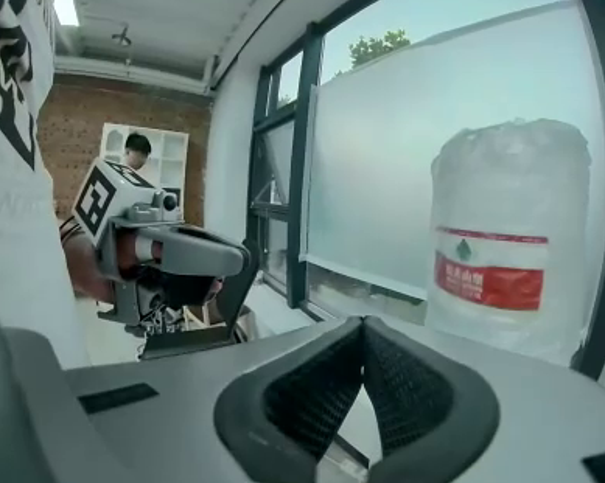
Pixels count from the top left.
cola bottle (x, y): not in the image
the surface at (514, 348) depth value: 8.7 inches
can see the bottle: yes
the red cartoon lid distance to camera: no red cartoon lid visible
